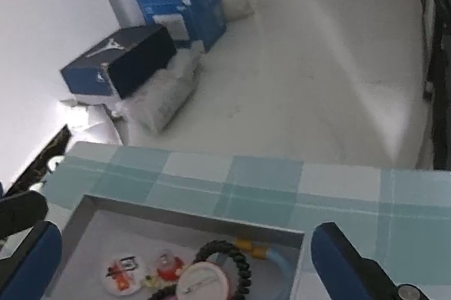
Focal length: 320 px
Prompt: Next: overall length of the box @ (119, 64). Answer in cm.
Response: 39.9cm

Prompt: If I'm looking through this camera, how far away is the box @ (119, 64)? Answer in cm.
Response: 98.6cm

